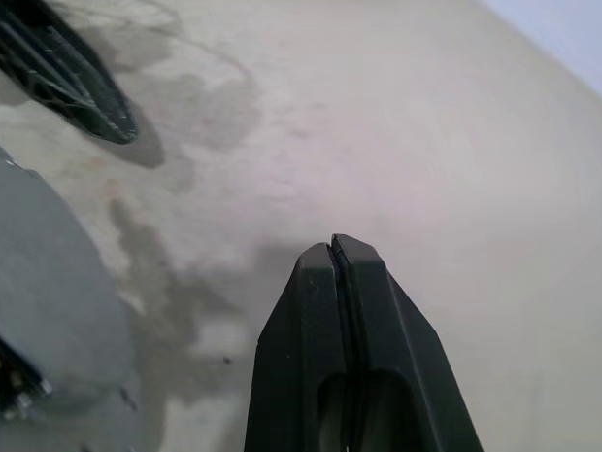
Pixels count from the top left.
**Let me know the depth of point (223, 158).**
21.5cm

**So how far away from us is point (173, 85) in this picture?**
24.0cm

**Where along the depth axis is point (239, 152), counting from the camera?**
22.2cm

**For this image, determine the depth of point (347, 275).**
7.5cm

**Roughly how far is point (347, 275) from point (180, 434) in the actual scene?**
9.8cm

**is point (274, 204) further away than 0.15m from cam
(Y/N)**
Y

